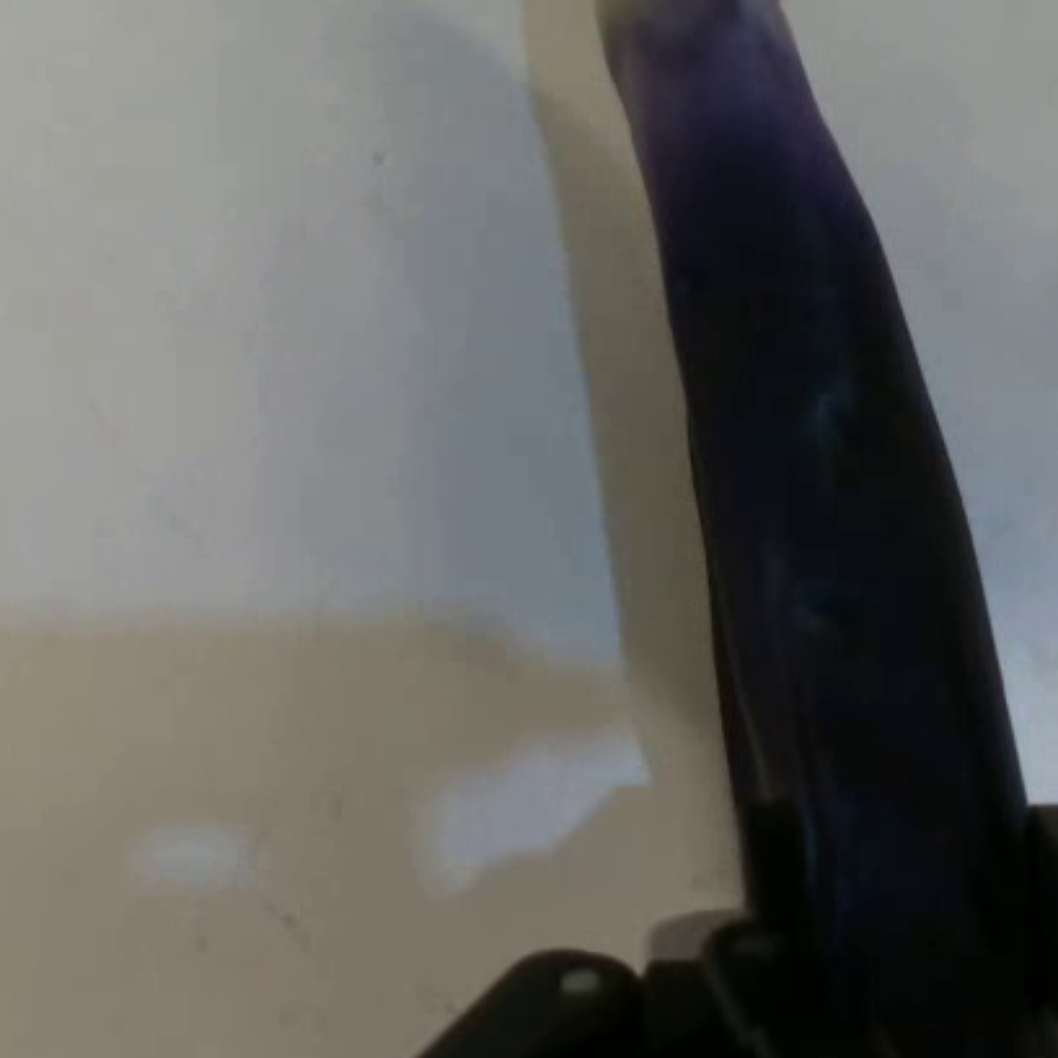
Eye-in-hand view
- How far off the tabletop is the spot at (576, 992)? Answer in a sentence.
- Its height is 4.4 inches.
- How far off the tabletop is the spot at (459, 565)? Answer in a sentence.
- It's 0.0 inches up.
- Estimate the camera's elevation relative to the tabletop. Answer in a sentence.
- It's 9.7 inches up.
